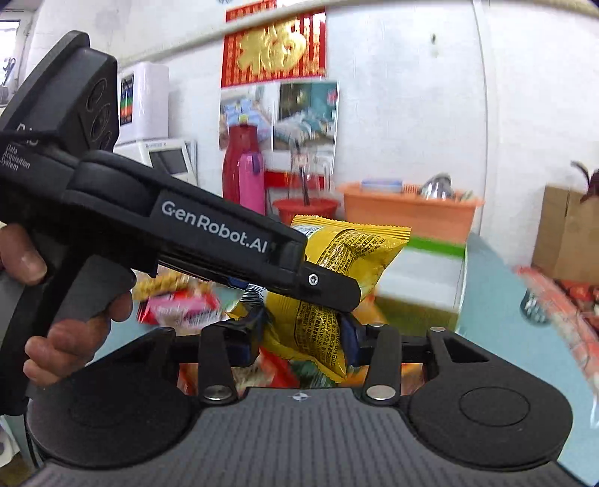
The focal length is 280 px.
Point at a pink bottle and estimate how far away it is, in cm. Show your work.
Location: (252, 198)
Endpoints: (239, 184), (264, 183)
Size in the image = sqrt((264 - 239)**2 + (184 - 183)**2) = 25 px
Real size ~ 6.2 cm
Depth = focal length * real size / size in the image = 280 * 6.2 / 25 = 69.4 cm
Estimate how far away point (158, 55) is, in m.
0.813
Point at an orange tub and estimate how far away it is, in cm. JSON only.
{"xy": [446, 220], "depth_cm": 48.9}
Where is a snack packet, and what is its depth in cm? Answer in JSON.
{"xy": [302, 330], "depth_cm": 12.1}
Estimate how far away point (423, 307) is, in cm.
22.5
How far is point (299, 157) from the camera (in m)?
0.706
